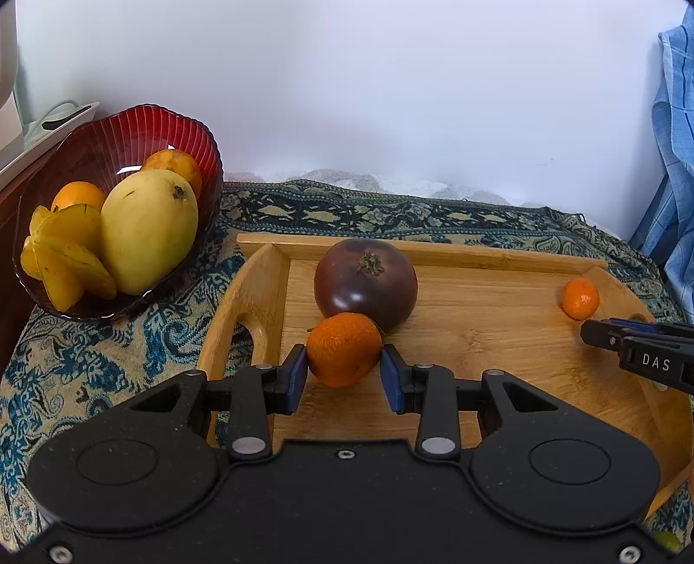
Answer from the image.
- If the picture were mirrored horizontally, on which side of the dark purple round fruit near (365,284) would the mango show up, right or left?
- right
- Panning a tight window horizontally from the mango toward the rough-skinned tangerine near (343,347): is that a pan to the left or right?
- right
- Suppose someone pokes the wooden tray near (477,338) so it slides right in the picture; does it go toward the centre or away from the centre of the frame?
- away from the centre
